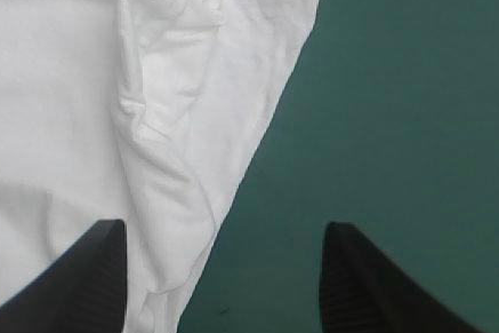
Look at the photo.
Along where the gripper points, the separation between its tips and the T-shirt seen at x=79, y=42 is 22.7 cm.
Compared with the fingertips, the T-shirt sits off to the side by 8.5 cm to the left.
